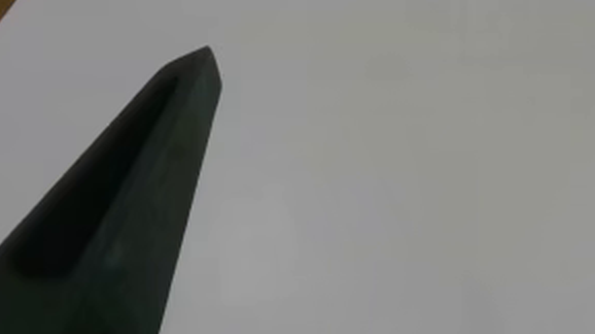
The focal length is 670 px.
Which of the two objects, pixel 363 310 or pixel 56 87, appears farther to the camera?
pixel 56 87

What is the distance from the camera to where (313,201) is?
0.29 meters

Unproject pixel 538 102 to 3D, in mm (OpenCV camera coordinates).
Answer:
(116, -31, 306)

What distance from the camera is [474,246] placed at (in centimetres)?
26.2

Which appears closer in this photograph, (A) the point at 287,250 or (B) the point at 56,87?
(A) the point at 287,250

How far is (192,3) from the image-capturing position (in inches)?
15.54

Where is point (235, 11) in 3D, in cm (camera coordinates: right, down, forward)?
(-3.4, -8.8, 38.3)

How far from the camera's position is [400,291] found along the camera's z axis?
255 millimetres

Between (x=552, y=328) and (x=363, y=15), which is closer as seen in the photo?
(x=552, y=328)

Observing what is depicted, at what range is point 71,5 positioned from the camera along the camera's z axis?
407 mm

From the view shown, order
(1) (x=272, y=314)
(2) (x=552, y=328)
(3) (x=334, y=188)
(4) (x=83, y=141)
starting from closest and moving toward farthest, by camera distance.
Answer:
1. (2) (x=552, y=328)
2. (1) (x=272, y=314)
3. (3) (x=334, y=188)
4. (4) (x=83, y=141)

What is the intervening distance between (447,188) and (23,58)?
239 millimetres

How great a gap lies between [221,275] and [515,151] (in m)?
0.14

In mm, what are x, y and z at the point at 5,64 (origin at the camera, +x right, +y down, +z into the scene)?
(-150, -55, 378)

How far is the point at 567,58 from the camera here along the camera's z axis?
0.32 m

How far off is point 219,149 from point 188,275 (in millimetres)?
64

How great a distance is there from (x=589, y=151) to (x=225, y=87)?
0.18 m

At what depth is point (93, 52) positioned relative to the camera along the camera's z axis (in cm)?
37.5

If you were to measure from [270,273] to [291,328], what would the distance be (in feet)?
0.08

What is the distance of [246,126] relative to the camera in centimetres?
32.4

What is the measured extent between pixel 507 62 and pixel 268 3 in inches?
5.63

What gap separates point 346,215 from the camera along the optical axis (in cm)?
28.2

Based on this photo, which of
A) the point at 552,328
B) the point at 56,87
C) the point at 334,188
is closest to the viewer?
the point at 552,328
